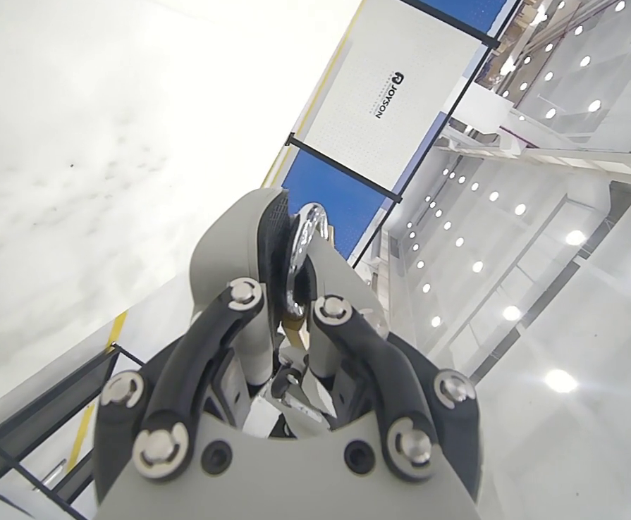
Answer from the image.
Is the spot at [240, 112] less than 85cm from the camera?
yes
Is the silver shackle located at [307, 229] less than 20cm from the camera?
yes
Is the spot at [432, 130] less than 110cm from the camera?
no
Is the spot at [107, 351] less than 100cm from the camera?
no
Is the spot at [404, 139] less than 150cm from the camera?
no
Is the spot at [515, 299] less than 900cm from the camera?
yes
